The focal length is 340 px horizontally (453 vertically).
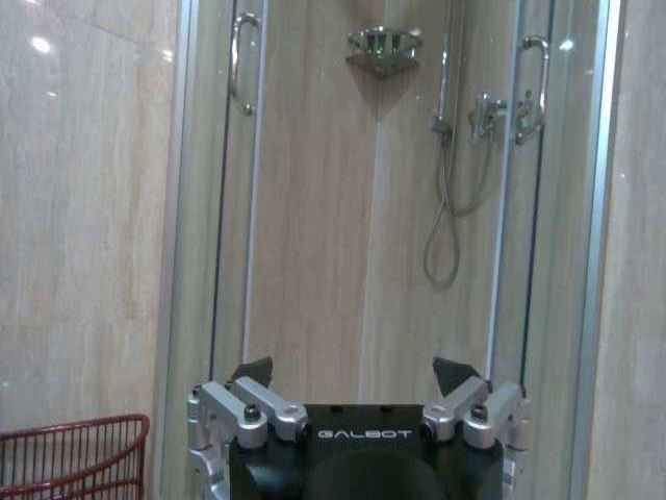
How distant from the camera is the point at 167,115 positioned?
40.34 inches

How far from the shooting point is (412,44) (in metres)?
1.41

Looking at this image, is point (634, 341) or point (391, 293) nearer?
point (634, 341)

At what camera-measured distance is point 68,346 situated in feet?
2.97

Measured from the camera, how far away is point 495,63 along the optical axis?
114.9 cm

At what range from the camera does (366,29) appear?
4.811 feet

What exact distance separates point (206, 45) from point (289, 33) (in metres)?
0.34

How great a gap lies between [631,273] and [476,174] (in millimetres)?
487

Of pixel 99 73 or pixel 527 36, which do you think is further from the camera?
pixel 99 73

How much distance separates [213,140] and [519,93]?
0.86 m

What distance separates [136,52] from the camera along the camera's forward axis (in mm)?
969

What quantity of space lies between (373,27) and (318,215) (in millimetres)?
690

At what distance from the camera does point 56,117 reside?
2.858ft

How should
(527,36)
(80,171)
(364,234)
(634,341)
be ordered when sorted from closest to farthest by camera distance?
(527,36) → (634,341) → (80,171) → (364,234)

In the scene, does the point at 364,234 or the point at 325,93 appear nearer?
the point at 325,93

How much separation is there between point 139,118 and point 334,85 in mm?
743

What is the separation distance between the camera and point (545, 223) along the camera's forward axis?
2.962 feet

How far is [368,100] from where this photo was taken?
4.991ft

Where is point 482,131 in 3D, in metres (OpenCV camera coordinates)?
(0.482, -0.294, 1.091)

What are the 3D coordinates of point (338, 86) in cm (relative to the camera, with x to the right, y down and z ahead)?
(2.3, -52.2, 142.0)

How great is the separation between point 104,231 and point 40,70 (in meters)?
0.32

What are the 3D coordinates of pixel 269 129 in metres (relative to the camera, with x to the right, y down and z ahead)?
(-0.227, -0.329, 1.203)

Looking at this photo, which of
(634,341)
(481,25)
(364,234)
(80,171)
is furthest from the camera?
(364,234)
